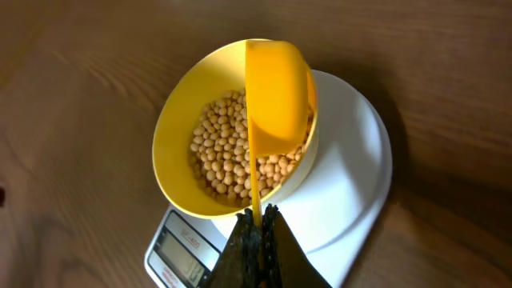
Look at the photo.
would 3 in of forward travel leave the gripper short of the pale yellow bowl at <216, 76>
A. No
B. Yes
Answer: B
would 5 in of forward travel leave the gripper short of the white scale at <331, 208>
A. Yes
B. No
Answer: B
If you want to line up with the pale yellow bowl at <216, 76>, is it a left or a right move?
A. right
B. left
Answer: B
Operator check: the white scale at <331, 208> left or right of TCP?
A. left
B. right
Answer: B
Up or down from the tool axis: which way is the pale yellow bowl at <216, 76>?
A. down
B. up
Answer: B
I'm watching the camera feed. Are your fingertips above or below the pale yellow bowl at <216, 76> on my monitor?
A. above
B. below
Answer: B
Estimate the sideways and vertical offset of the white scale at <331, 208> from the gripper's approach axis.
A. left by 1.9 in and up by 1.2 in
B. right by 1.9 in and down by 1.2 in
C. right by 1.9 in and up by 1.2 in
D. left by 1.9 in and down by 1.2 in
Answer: B
